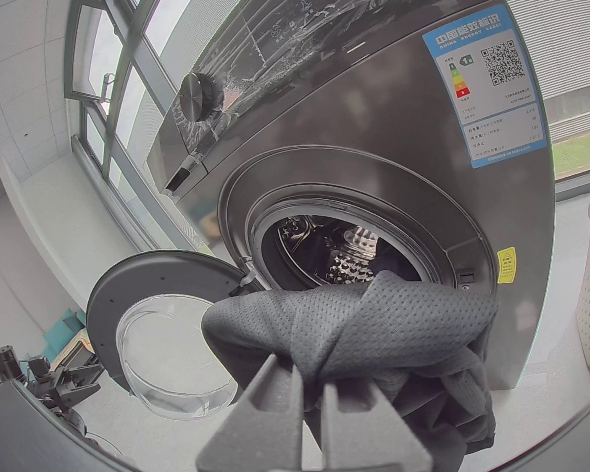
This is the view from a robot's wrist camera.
### What is the distance between the surface at (351, 170) and the surface at (293, 51), measured point to point?
[a] 12.0 cm [b] 8.2 cm
[a]

### how far away is the surface at (293, 51) from the camera in this shot
[a] 13.8 cm [b] 27.2 cm
[a]

### Determine the distance from the surface at (421, 199) to the surface at (350, 248).
[a] 13.3 cm [b] 50.7 cm [c] 6.8 cm [d] 26.0 cm
[b]

### Could you check which is nearer to the camera, the surface at (311, 33) or the surface at (351, 170)?
[a] the surface at (351, 170) [b] the surface at (311, 33)
[b]

### how far behind the surface at (421, 199), depth-wise, is the surface at (350, 248)?
[a] 49.8 cm [b] 27.4 cm
[a]

### What distance separates the surface at (295, 209) from the surface at (311, 33)?
[a] 19.1 cm [b] 32.1 cm
[a]

### Need the farther of the surface at (295, 209) and the surface at (444, 228) from the camera.
[a] the surface at (295, 209) [b] the surface at (444, 228)
[a]

